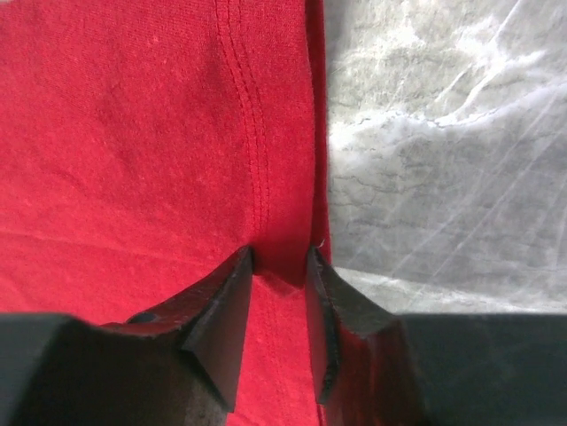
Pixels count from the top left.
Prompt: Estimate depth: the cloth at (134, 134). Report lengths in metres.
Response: 0.140m

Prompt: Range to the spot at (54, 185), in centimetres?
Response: 16.3cm

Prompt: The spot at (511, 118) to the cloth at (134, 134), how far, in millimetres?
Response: 135mm

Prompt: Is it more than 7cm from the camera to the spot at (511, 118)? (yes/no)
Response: yes

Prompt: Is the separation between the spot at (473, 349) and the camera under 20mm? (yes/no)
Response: no

